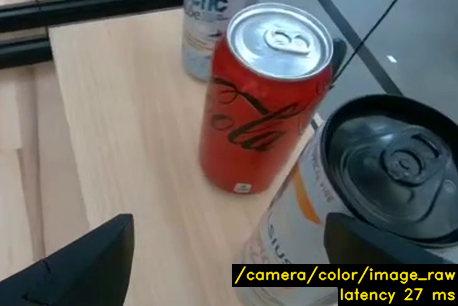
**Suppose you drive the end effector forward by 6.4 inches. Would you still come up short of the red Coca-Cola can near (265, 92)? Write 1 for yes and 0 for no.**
0

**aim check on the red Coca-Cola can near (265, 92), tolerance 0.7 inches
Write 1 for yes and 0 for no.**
0

